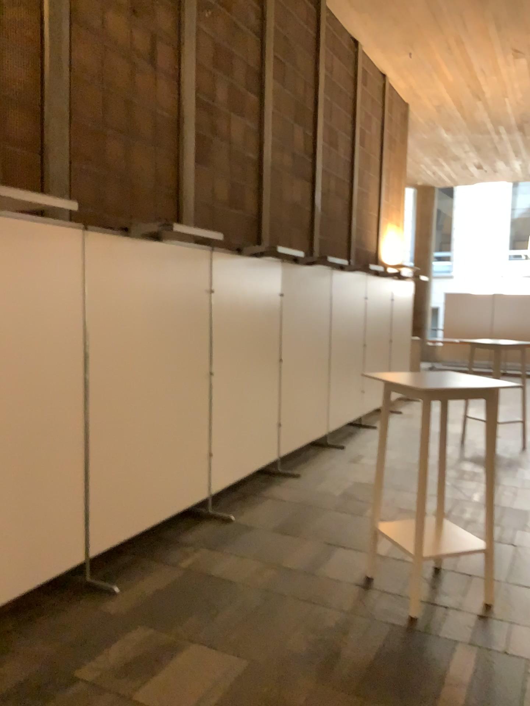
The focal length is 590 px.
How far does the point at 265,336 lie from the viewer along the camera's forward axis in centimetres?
493

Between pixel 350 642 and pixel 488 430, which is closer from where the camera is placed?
pixel 350 642

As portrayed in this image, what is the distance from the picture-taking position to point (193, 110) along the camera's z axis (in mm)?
4336

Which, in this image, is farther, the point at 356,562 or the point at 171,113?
the point at 171,113

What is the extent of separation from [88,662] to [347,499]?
2542 millimetres

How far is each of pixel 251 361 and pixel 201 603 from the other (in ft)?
6.96

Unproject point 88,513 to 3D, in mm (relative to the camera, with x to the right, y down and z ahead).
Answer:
(-960, 918, 3246)

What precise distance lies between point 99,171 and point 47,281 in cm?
95

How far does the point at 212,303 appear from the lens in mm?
4285

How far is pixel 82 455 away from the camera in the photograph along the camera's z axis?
3.19m

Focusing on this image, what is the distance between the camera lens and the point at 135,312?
3.52 meters

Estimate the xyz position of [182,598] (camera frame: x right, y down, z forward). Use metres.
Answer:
(-0.43, 1.33, 3.11)

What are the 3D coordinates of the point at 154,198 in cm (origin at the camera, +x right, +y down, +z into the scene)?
(-74, -100, 404)

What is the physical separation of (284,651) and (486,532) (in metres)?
1.28

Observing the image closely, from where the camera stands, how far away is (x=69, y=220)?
3.07 meters

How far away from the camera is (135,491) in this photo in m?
3.61

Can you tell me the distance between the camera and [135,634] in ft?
9.07

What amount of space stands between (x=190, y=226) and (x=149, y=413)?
147 centimetres

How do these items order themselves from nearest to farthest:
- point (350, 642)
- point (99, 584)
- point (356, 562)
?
1. point (350, 642)
2. point (99, 584)
3. point (356, 562)

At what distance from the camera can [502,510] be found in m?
4.60

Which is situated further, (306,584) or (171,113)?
(171,113)

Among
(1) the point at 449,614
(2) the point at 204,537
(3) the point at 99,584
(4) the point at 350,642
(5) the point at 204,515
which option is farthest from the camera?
(5) the point at 204,515

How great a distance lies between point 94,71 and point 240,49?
179 centimetres
